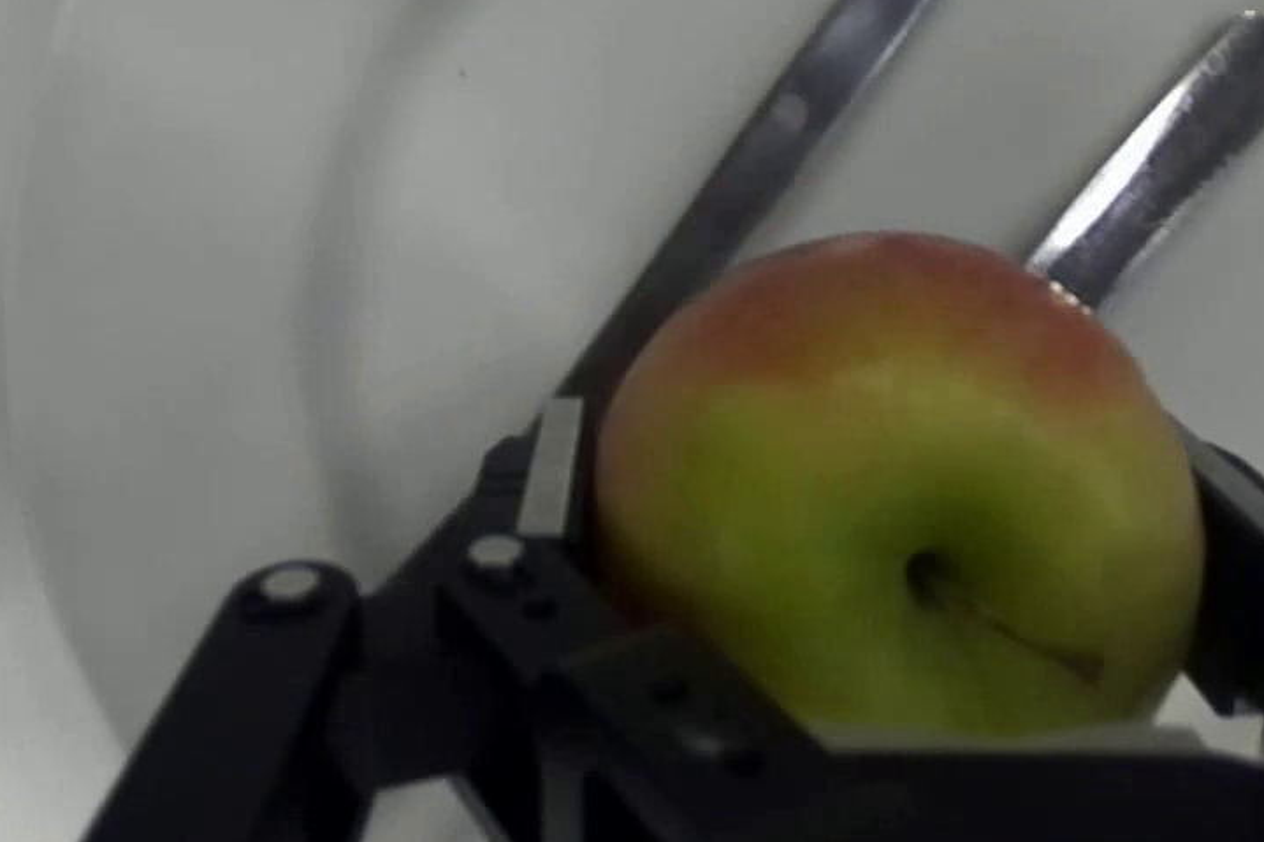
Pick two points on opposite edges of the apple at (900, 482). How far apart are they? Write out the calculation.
True span ≈ 6.1 cm
Opposite edges: (597, 469), (1194, 496)
Span in pixels = √((1194 − 597)² + (496 − 469)²) = 598 px
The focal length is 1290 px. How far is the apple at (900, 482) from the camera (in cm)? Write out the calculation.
Distance from the camera = focal length × true span / span in pixels = 1290 × 6.1 / 598 = 13.2 cm
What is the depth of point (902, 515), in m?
0.126
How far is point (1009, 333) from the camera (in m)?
0.132
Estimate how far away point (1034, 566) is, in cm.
12.5
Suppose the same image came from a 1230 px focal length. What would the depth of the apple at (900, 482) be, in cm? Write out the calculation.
Distance from the camera = focal length × true span / span in pixels = 1230 × 6.1 / 598 = 12.5 cm
